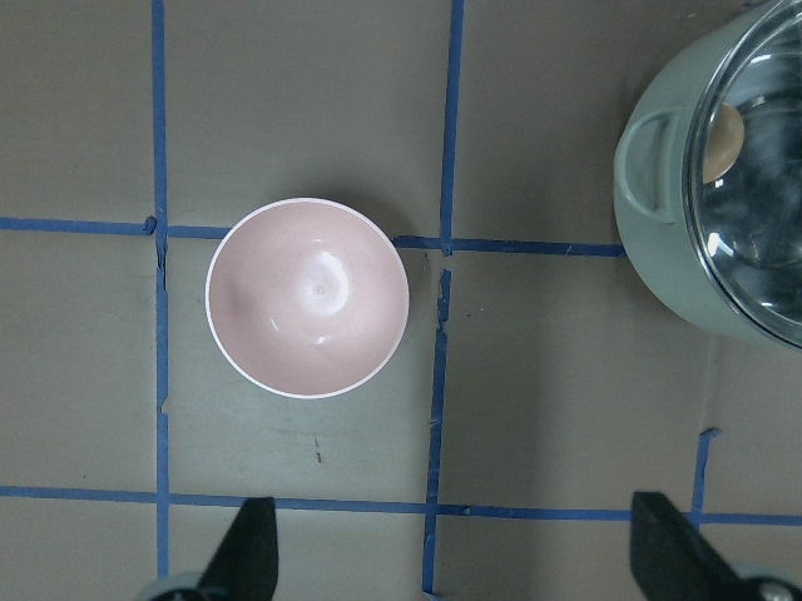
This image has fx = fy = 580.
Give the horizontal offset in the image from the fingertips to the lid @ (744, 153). Roughly 0.251 m right.
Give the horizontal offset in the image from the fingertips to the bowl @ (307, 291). Roughly 0.094 m left.
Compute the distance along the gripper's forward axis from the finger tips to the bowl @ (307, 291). Something like 0.333 m.
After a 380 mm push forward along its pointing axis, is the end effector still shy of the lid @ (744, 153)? No
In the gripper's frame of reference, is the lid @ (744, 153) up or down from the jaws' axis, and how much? Shift 0.142 m up.
